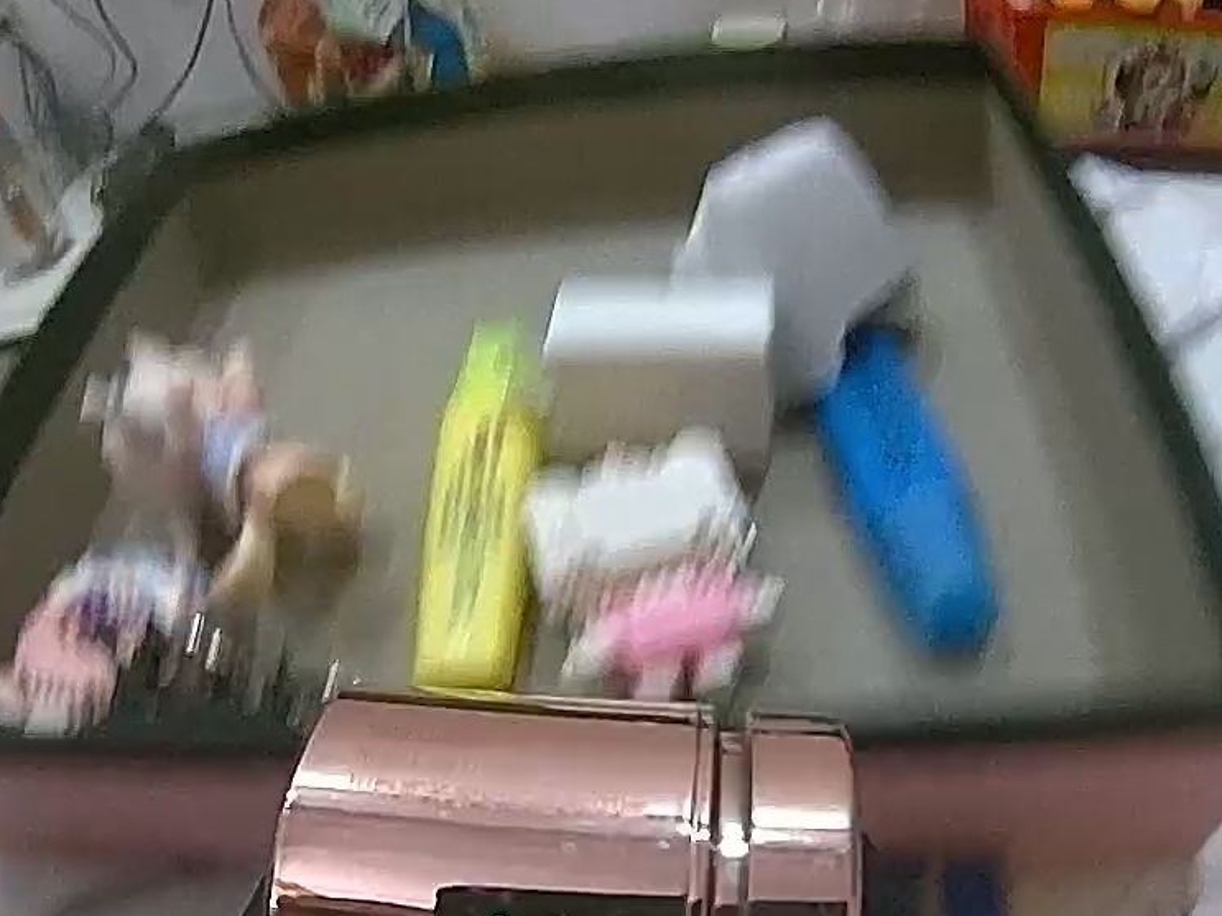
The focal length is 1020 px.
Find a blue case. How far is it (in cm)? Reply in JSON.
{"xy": [913, 497], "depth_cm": 21.0}
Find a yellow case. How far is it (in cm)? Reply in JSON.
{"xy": [481, 513], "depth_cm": 23.4}
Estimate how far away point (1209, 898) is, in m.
0.163
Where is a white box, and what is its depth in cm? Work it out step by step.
Position in the image: (658, 382)
Opposite edges: (540, 373), (773, 375)
Apparent span = sqrt((773 - 540)^2 + (375 - 373)^2) = 233 px
Actual span: about 5.3 cm
Depth = focal length * actual span / apparent span = 1020 * 5.3 / 233 = 23.2 cm
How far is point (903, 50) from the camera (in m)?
0.270
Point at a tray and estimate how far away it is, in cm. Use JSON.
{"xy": [1086, 793], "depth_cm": 15.3}
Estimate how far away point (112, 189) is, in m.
1.016
